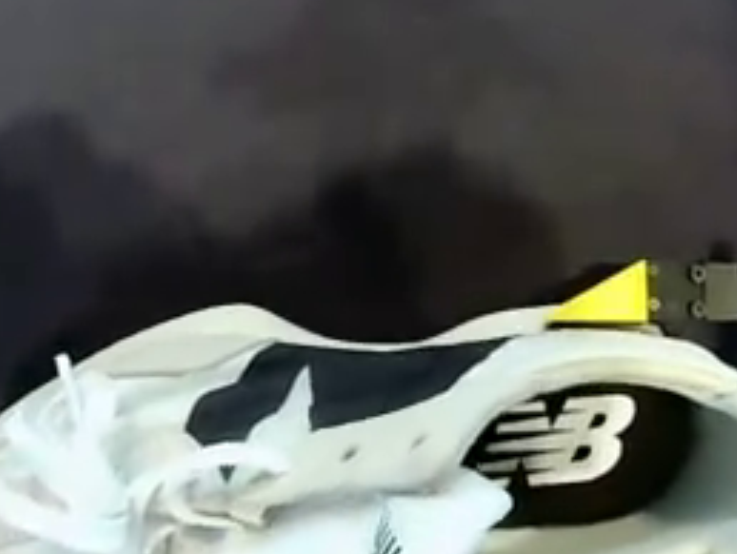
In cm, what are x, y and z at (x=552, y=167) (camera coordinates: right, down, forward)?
(7.2, -4.5, 23.0)

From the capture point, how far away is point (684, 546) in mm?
145

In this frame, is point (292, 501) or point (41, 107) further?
point (41, 107)

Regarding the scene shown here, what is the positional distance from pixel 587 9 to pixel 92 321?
0.240m

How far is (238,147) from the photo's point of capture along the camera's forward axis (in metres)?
0.222

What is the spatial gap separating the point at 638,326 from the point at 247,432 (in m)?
0.128

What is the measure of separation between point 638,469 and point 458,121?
0.473 feet

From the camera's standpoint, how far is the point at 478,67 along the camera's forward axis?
229 mm

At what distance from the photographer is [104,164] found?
0.219m

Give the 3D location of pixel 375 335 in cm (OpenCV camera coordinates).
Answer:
(0.3, 2.2, 22.5)

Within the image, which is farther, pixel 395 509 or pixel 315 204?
pixel 315 204

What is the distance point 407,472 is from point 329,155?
0.141 meters

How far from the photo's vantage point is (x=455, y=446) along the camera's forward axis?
0.116 metres

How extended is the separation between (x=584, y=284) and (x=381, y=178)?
0.293 ft

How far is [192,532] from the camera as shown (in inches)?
5.04

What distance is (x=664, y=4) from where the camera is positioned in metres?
0.235

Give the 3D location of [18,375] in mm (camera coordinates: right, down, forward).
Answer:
(-143, 34, 215)

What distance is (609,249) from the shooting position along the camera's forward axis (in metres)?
0.232

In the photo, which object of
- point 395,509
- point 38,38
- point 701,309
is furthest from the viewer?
point 38,38

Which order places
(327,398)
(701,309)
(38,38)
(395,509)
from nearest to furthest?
(395,509) < (327,398) < (701,309) < (38,38)

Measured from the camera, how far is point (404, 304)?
226mm

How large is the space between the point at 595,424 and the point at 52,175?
22.3 cm

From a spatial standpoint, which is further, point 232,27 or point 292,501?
point 232,27
